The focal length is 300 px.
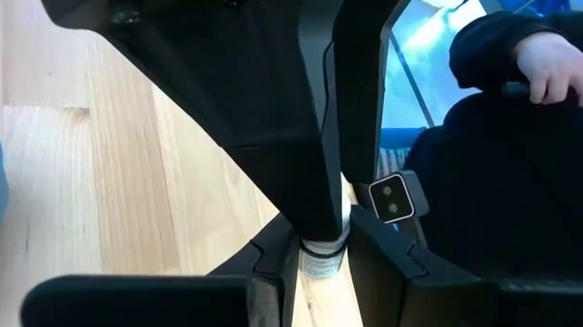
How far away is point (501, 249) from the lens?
573 mm

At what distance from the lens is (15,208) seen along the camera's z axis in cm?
18.5

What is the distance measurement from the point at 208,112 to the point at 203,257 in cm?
18.8

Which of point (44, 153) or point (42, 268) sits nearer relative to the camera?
point (42, 268)

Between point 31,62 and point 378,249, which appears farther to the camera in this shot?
point 31,62

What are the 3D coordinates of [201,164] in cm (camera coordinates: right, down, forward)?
(-7.7, 0.1, 25.7)

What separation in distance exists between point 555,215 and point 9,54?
745mm

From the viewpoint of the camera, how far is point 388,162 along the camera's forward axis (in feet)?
2.581

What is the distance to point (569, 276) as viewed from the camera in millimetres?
496

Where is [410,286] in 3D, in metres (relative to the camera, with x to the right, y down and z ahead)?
(0.023, 0.024, 0.058)

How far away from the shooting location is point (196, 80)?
0.061 m

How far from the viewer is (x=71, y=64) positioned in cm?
23.8

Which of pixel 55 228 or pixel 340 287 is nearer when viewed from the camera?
pixel 55 228

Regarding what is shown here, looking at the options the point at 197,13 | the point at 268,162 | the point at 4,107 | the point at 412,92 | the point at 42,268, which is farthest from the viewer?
the point at 412,92

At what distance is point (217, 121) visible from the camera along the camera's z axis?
0.218 feet

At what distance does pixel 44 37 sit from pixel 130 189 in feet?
0.467

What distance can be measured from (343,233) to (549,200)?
0.612 m

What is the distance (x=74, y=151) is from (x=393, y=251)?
233 millimetres

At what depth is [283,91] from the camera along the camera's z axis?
62mm

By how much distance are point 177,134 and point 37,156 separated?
0.095 m

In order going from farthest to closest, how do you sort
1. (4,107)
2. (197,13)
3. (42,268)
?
(4,107), (42,268), (197,13)

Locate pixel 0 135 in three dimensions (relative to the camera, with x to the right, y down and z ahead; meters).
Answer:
(-0.192, -0.018, 0.197)

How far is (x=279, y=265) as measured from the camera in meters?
0.063
